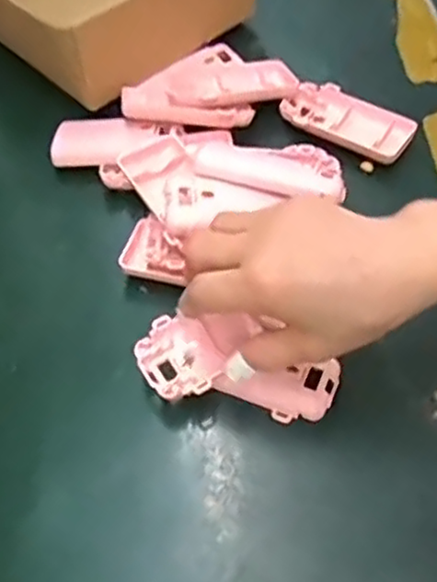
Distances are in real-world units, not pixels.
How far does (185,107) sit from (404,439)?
27.6 cm

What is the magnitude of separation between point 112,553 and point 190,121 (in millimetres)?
300

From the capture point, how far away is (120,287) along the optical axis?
1.468 feet

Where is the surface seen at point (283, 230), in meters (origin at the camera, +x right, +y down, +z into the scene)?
(0.031, -0.028, 0.324)

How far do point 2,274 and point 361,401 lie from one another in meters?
0.247

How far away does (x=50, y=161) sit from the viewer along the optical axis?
1.643ft

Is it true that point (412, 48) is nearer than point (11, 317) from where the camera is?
No

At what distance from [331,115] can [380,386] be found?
8.83 inches

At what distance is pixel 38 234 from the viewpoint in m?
0.475

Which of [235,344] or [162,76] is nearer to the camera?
[235,344]

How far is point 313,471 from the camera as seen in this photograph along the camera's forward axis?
370 mm

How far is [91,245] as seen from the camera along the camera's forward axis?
470mm

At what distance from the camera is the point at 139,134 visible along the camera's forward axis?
498mm

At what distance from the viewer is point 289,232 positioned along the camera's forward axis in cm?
32.1

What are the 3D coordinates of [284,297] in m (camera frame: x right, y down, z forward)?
(0.030, 0.003, 0.310)

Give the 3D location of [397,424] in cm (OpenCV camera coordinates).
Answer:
(10.3, 7.6, 38.6)

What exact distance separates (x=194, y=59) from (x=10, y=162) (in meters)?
0.164

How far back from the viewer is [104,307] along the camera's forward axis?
1.442ft

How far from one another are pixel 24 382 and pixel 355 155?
10.88 inches

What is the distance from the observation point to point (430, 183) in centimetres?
49.4

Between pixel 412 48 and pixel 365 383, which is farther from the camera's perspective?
pixel 412 48

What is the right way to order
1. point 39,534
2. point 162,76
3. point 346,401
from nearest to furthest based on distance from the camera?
point 39,534 → point 346,401 → point 162,76

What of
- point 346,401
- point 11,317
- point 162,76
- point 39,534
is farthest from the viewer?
point 162,76
